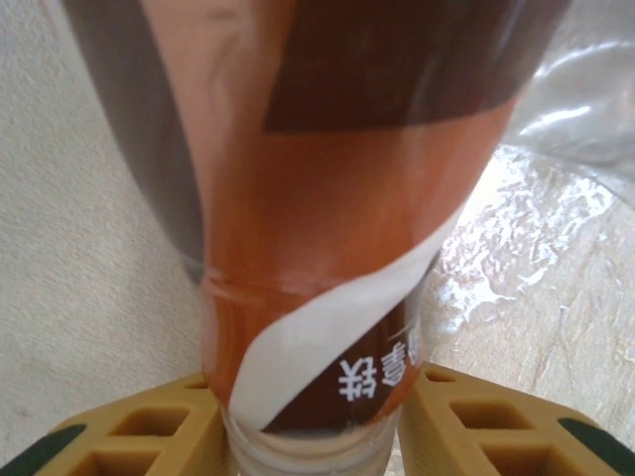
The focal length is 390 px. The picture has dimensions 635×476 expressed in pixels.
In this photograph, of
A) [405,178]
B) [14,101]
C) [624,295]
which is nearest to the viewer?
[405,178]

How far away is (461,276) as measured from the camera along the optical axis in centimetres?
8.8

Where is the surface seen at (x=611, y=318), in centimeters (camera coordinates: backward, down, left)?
(-9.4, 2.0, -7.3)

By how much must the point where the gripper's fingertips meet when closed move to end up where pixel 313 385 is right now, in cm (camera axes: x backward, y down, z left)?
(4.0, -1.3, 0.1)

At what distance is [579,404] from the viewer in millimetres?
102

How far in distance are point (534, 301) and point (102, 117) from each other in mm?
101

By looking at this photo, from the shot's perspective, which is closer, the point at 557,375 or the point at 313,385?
the point at 313,385

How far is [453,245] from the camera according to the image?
0.278 feet

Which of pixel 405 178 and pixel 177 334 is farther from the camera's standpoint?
pixel 177 334

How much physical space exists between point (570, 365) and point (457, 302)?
0.037 meters

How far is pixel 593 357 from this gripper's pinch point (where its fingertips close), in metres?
0.071

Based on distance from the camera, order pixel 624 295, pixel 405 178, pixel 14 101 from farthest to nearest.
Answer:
1. pixel 624 295
2. pixel 14 101
3. pixel 405 178

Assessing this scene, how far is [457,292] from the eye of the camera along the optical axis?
0.089 meters

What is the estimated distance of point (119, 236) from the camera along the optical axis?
0.080 m

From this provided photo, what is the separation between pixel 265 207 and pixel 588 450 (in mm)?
56

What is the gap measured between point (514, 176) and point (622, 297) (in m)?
0.044

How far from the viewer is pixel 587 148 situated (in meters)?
0.079

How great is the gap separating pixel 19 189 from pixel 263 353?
0.062m

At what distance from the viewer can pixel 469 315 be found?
0.091 m

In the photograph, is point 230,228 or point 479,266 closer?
point 230,228

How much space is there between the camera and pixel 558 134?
7.8 cm

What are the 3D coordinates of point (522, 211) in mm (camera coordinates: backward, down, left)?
(-83, -5, -45)

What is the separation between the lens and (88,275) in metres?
0.083

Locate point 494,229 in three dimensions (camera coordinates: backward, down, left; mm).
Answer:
(-84, -1, -40)

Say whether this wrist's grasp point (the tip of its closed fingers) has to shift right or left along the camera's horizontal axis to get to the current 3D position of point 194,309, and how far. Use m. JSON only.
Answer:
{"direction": "left", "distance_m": 0.027}
